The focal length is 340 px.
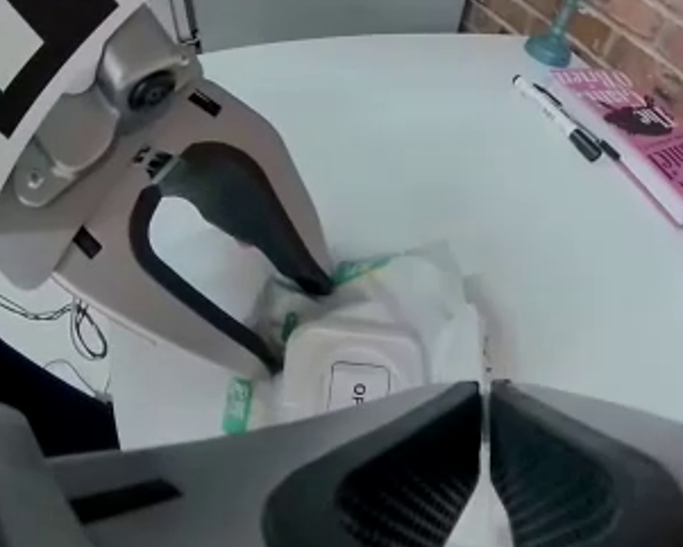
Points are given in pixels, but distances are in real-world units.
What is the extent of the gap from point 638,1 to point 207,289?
1.909ft

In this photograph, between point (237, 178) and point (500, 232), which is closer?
point (237, 178)

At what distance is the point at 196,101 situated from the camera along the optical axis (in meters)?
0.142

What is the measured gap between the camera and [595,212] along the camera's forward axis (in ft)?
0.770

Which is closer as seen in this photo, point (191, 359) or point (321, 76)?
point (191, 359)

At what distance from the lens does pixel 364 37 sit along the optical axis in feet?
1.254

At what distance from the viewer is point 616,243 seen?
0.717 ft

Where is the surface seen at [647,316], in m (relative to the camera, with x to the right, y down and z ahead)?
(0.217, 0.042, 0.186)

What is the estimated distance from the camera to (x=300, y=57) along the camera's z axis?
0.363 meters

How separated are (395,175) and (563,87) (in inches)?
9.21

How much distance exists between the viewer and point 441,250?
0.630ft

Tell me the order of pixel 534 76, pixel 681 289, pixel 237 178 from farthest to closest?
pixel 534 76
pixel 681 289
pixel 237 178

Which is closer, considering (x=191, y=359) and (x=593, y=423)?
(x=593, y=423)

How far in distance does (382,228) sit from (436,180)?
65 millimetres

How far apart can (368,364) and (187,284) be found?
0.269 feet

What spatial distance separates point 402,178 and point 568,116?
0.205 meters

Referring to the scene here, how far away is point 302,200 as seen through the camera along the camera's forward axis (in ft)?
0.569

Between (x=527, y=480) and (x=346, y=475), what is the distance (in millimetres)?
60

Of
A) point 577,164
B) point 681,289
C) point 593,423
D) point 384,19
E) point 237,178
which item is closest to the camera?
point 593,423

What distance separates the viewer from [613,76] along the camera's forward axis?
30.2 cm

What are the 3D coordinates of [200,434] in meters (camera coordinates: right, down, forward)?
(-0.079, 0.085, 0.190)

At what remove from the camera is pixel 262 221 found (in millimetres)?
176

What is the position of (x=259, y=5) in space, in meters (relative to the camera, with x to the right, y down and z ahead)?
(-0.159, -0.397, 0.466)
